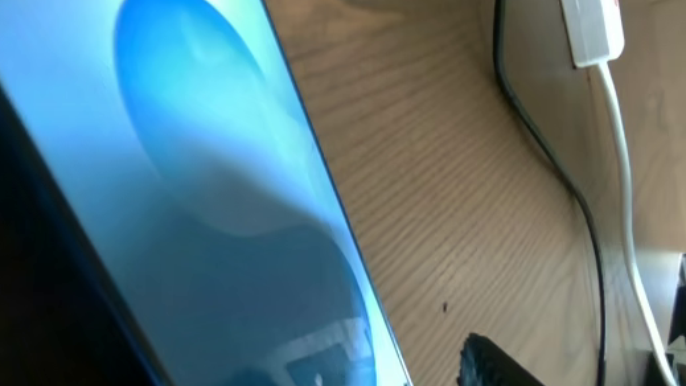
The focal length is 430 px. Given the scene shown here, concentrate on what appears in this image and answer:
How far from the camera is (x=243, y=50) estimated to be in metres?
0.084

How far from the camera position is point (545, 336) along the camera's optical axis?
0.780 ft

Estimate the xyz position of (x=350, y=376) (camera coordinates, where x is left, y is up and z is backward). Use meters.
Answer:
(-0.002, -0.041, -0.095)

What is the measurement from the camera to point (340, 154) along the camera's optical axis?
0.129m

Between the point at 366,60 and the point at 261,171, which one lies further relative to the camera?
the point at 366,60

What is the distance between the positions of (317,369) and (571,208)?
26.3cm

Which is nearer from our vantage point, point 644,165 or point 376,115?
point 376,115

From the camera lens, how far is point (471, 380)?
8.5 centimetres

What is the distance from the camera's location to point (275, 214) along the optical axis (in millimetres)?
86

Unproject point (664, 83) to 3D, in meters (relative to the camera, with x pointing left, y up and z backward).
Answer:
(-0.495, 0.168, -0.647)

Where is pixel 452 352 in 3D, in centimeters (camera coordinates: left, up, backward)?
(-4.3, -6.2, -16.5)

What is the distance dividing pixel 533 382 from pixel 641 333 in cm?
45.6

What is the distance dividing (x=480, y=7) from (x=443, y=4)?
0.130 ft

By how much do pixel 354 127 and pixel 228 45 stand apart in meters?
0.059

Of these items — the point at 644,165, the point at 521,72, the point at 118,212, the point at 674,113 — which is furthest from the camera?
the point at 674,113

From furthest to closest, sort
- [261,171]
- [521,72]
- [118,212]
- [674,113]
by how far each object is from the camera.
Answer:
[674,113], [521,72], [261,171], [118,212]

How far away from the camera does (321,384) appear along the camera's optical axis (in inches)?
3.46

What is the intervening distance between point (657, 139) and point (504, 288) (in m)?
0.534

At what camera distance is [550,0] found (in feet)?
0.982

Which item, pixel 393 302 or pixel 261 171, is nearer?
pixel 261 171

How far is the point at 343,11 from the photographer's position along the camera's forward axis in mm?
136

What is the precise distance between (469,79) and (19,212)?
6.99 inches

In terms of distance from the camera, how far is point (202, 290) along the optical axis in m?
0.071
